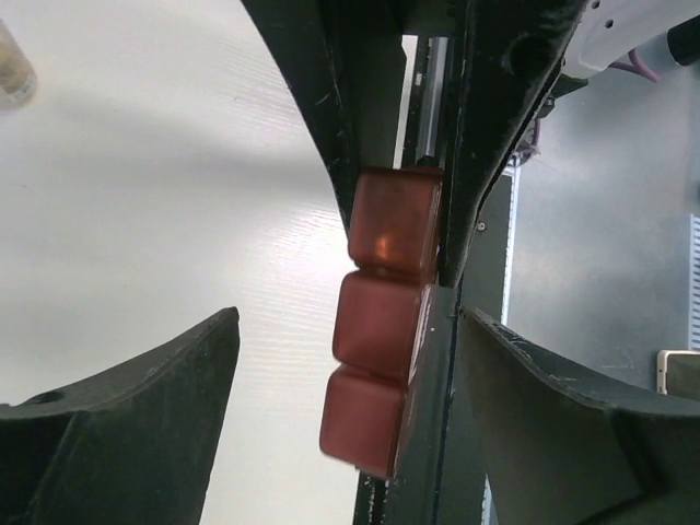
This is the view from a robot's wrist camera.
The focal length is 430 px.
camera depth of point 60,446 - 6.2 centimeters
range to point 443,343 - 45.3 centimeters
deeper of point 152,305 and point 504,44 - Point 152,305
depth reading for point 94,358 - 33.3 centimeters
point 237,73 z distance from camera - 39.6 centimeters
